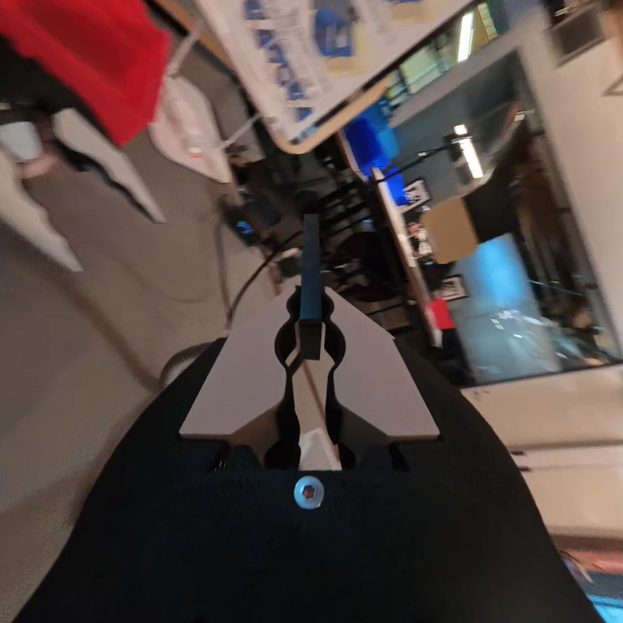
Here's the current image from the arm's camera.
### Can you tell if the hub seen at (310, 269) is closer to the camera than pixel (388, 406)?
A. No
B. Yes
A. No

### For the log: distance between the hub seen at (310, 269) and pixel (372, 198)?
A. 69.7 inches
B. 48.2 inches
A. 69.7 inches

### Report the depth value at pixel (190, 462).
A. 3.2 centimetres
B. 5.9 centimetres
B. 5.9 centimetres

